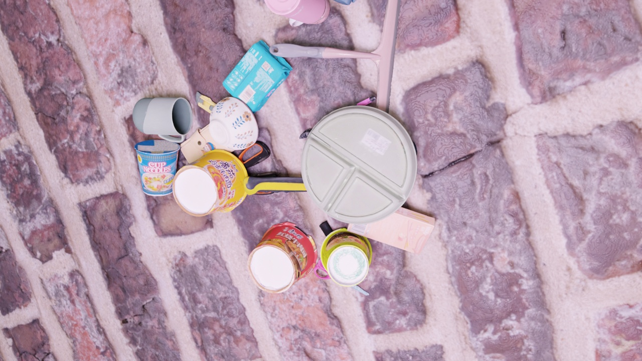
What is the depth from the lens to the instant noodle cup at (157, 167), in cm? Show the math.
Edges: (157, 139), (157, 196)
Real span parallel to the image plane ≈ 13.0 cm
Span in the image = 196 - 139 = 57 px
Focal length ≈ 460 px
Depth = focal length * real span / span in the image = 460 * 13.0 / 57 = 104.9 cm
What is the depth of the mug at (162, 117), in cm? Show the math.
Edges: (132, 119), (192, 119)
Real span parallel to the image plane ≈ 13.4 cm
Span in the image = 192 - 132 = 60 px
Depth = focal length * real span / span in the image = 460 * 13.4 / 60 = 102.7 cm
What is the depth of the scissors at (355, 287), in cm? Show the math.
Edges: (316, 262), (369, 295)
Real span parallel to the image plane ≈ 13.6 cm
Span in the image = sqrt((369 - 316)^2 + (295 - 262)^2) = 62 px
Depth = focal length * real span / span in the image = 460 * 13.6 / 62 = 100.9 cm
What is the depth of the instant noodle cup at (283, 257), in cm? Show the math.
Edges: (303, 231), (260, 289)
Real span parallel to the image plane ≈ 15.5 cm
Span in the image = sqrt((303 - 260)^2 + (289 - 231)^2) = 72 px
Depth = focal length * real span / span in the image = 460 * 15.5 / 72 = 99.0 cm
